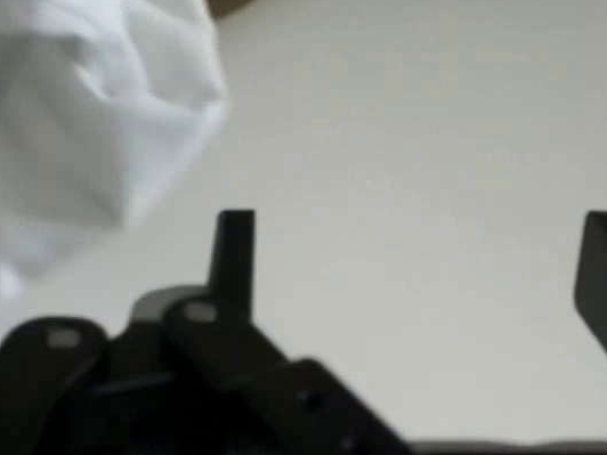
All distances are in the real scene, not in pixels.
How far off is pixel <255, 447> from pixel <94, 360>? No need to be exact.
0.03 m
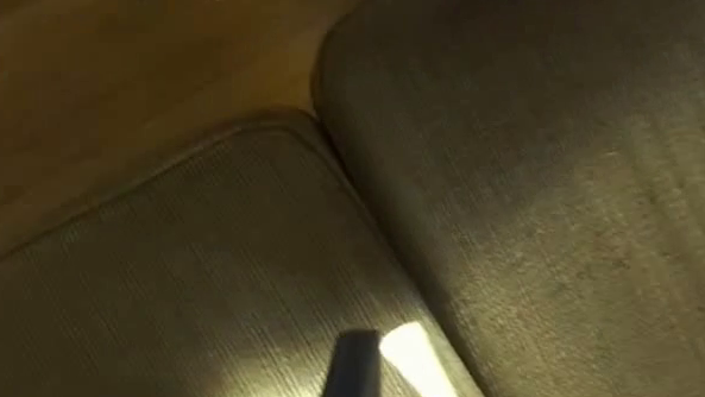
How far off is pixel <199, 284> from pixel <679, 329>?
Options: 0.32 m | 0.06 m | 0.19 m | 0.11 m
0.32 m
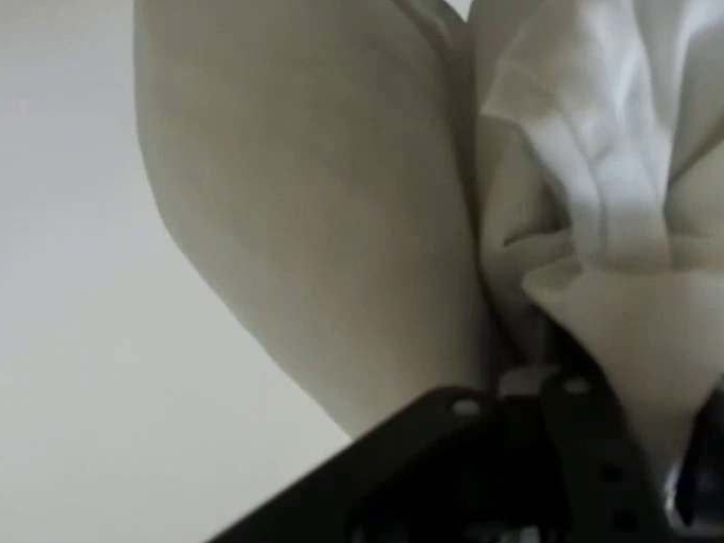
How far off is pixel <338, 110> from pixel <256, 491>?
Options: 0.05 m | 0.17 m | 0.31 m | 0.10 m
0.31 m
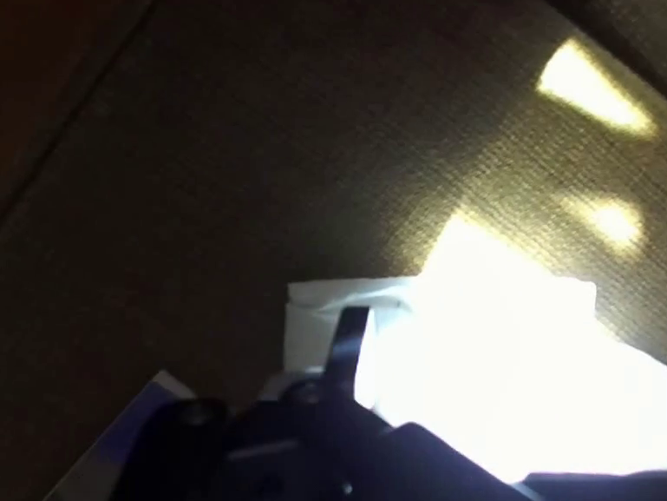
How far off is pixel <500, 486> from pixel <6, 213>?
Options: 0.33 m | 0.67 m | 0.08 m | 0.16 m
0.33 m
